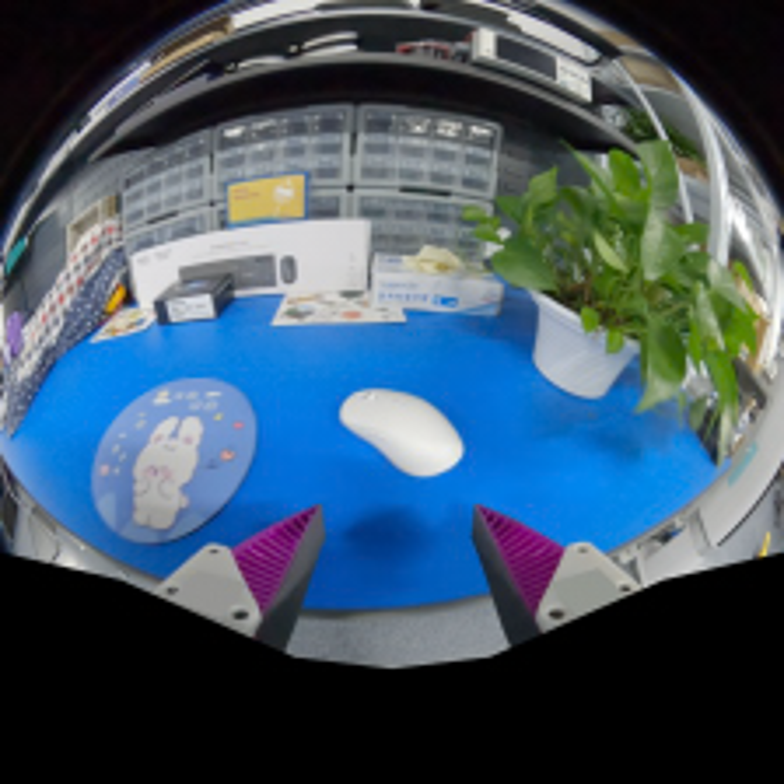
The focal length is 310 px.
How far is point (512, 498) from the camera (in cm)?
23.4
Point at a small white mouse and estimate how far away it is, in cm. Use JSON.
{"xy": [411, 435], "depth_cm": 24.9}
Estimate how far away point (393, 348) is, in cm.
40.4
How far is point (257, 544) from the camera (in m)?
0.105
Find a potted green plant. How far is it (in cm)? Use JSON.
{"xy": [607, 271], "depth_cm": 24.6}
